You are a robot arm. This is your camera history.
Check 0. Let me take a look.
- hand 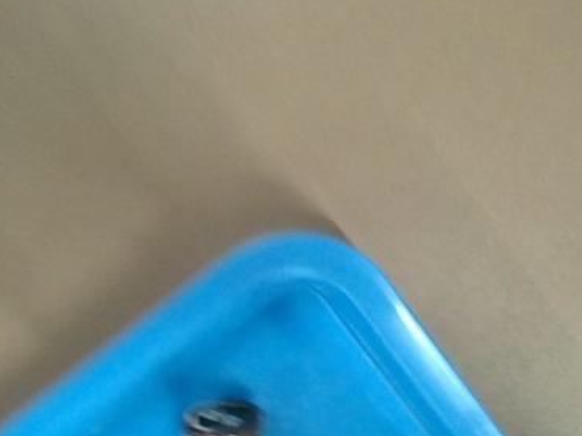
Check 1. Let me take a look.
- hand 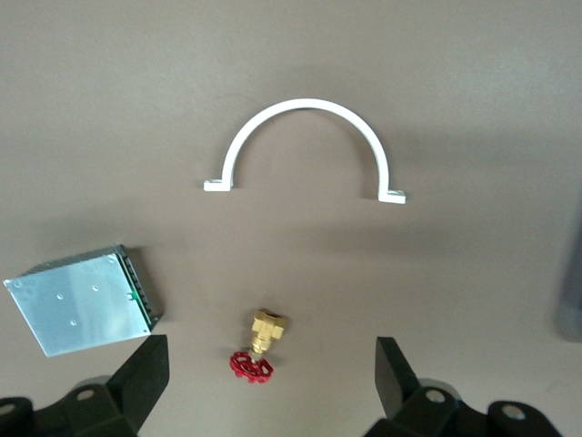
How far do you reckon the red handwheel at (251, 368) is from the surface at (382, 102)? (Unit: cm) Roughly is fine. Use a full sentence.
The red handwheel at (251, 368) and the surface at (382, 102) are 32 centimeters apart.
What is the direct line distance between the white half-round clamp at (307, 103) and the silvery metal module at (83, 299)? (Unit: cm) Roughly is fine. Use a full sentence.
The straight-line distance between the white half-round clamp at (307, 103) and the silvery metal module at (83, 299) is 31 centimeters.
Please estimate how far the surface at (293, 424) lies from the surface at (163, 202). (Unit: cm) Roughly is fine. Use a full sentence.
The estimated distance from the surface at (163, 202) to the surface at (293, 424) is 33 centimeters.
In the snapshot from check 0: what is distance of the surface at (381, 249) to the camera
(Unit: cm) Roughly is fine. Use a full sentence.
The surface at (381, 249) lies at roughly 23 centimeters from the camera.
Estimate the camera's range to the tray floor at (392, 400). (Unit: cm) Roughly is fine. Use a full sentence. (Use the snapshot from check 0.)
Measured from the camera, the tray floor at (392, 400) is 23 centimeters away.
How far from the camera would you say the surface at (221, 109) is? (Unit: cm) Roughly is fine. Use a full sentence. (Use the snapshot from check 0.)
The distance from the camera to the surface at (221, 109) is 22 centimeters.
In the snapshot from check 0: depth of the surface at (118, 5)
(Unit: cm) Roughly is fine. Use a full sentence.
From the lens, the surface at (118, 5) is about 22 centimeters away.
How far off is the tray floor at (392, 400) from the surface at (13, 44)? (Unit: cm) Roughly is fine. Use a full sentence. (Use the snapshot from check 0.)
The 3D distance between the surface at (13, 44) and the tray floor at (392, 400) comes to 19 centimeters.
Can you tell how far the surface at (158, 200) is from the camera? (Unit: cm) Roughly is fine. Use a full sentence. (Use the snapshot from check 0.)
The surface at (158, 200) is at a depth of 22 centimeters.
